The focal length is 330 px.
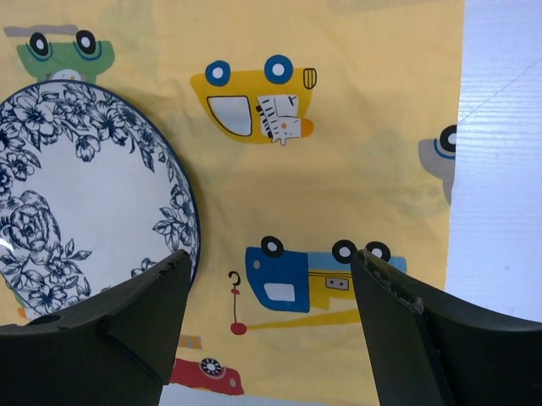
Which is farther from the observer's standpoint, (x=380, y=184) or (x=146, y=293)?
(x=380, y=184)

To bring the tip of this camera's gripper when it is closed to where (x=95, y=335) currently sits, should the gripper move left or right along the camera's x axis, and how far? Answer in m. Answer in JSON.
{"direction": "left", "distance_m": 0.036}

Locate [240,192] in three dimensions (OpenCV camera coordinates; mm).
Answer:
(-25, -10, 248)

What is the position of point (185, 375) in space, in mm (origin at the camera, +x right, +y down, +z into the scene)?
(-82, 156, 303)

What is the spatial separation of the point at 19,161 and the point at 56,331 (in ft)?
0.957

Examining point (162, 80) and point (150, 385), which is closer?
point (150, 385)

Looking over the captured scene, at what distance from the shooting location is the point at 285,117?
0.230m

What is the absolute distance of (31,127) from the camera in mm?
271

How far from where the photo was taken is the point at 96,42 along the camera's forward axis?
9.86 inches

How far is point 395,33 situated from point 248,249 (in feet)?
0.581

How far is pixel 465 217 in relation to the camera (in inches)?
8.57

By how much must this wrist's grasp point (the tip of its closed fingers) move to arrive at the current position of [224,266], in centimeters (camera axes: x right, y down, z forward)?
(-3.8, 2.6, 11.7)

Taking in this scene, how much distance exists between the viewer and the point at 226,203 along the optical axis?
253 millimetres

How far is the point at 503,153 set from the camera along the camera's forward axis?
0.204m

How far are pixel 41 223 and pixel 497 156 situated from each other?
36.3cm

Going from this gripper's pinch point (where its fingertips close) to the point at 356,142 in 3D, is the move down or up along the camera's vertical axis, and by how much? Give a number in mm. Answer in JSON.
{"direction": "up", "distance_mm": 65}

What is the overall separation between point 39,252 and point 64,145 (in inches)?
4.23

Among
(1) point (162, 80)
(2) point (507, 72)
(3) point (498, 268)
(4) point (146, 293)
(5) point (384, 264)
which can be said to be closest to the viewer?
(4) point (146, 293)

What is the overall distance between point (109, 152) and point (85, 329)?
22.7 centimetres

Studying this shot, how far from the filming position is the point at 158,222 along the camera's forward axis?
0.267 metres

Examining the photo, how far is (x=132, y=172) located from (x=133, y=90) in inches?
2.44

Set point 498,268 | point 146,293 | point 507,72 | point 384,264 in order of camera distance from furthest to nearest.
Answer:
point 498,268 > point 507,72 > point 384,264 > point 146,293

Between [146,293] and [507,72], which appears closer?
[146,293]

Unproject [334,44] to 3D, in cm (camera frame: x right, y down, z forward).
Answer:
(3.8, -10.3, 21.2)

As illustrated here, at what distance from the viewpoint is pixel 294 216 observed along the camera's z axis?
24.3 centimetres

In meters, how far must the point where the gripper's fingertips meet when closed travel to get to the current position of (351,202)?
0.103

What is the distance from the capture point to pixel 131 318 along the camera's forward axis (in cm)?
8.7
